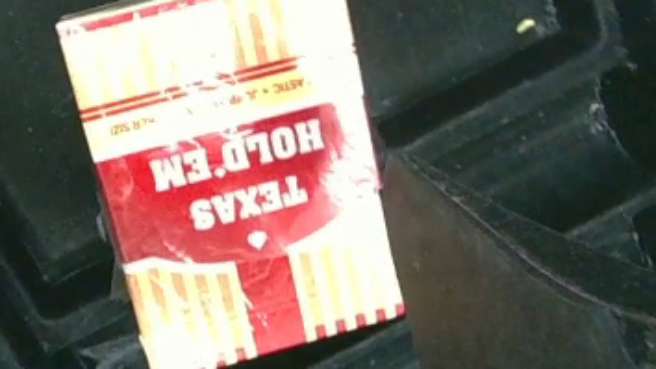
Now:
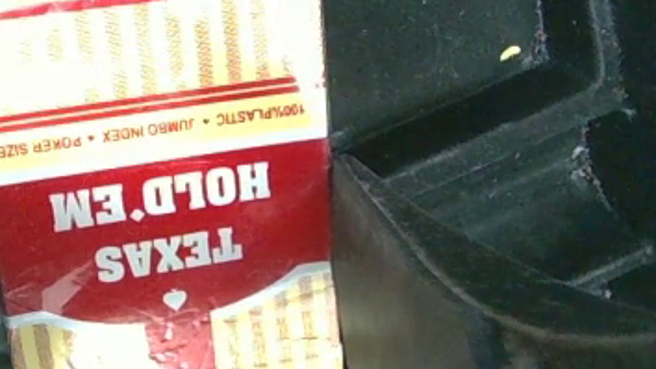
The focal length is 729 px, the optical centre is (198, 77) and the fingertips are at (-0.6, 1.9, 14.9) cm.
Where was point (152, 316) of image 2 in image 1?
[241, 254]
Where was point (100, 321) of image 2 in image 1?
[200, 262]
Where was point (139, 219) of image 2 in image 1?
[222, 176]
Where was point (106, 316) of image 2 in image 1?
[204, 257]
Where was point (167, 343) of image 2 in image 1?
[255, 277]
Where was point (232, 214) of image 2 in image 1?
[295, 164]
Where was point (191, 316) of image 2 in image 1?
[272, 252]
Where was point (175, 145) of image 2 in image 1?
[243, 113]
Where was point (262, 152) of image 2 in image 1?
[313, 112]
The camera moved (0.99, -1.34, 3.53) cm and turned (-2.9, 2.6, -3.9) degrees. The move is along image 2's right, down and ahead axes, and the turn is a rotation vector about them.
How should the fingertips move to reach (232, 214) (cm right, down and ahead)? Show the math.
Same point in image 1: (295, 164)
Lens distortion: small
Corrected for the turn = (295, 164) rotated by (2.9, -2.6, 3.9) degrees = (256, 132)
Parallax in y = 132 − 214 = -82 px
Pixels from centre = 132 − 77 = 55 px
Depth = (focal length × move down − pixels from centre × move ahead) ÷ parallax = (729 × (-1.34) − 55 × 3.53) ÷ (-82) = (-976.86 − 194.15) ÷ (-82) = -1171.01 ÷ (-82) = 14.3 cm
Right of the camera = (x − centre x) × depth ÷ focal length = (232 − 198) × 14.3 ÷ 729 = 0.7 cm
Down from the camera = (y − centre y) × depth ÷ focal length = (214 − 77) × 14.3 ÷ 729 = 2.7 cm
Offset = (right, down, depth) − fingertips = (0.7, 2.7, 14.3) − (-0.6, 1.9, 14.9) = (1.3, 0.8, -0.6) cm
Between the fingers? yes
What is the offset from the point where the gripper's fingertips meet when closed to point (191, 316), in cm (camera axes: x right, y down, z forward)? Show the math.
Same point in image 1: (272, 252)
Lens distortion: small
Corrected for the turn = (272, 252) rotated by (2.9, -2.6, 3.9) degrees = (227, 216)
Parallax in y = 216 − 316 = -100 px
Pixels from centre = 216 − 77 = 139 px
Depth = (focal length × move down − pixels from centre × move ahead) ÷ parallax = (729 × (-1.34) − 139 × 3.53) ÷ (-100) = (-976.86 − 490.67) ÷ (-100) = -1467.53 ÷ (-100) = 14.7 cm
Right of the camera = (x − centre x) × depth ÷ focal length = (191 − 198) × 14.7 ÷ 729 = -0.1 cm
Down from the camera = (y − centre y) × depth ÷ focal length = (316 − 77) × 14.7 ÷ 729 = 4.8 cm
Offset = (right, down, depth) − fingertips = (-0.1, 4.8, 14.7) − (-0.6, 1.9, 14.9) = (0.5, 2.9, -0.2) cm
Between the fingers? maybe
